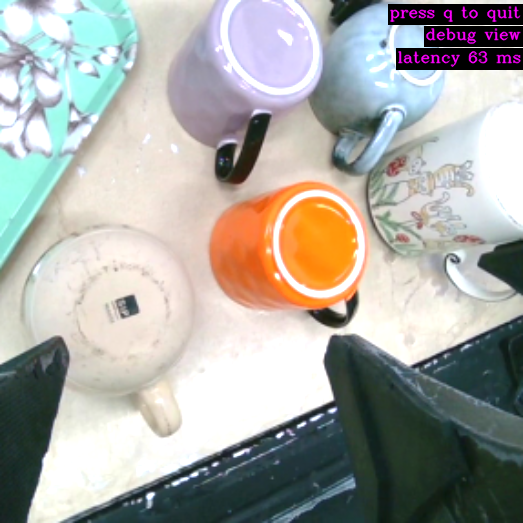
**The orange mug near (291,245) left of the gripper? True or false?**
false

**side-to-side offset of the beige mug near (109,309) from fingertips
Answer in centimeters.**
left: 6 centimeters

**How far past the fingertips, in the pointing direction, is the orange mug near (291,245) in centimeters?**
around 13 centimeters

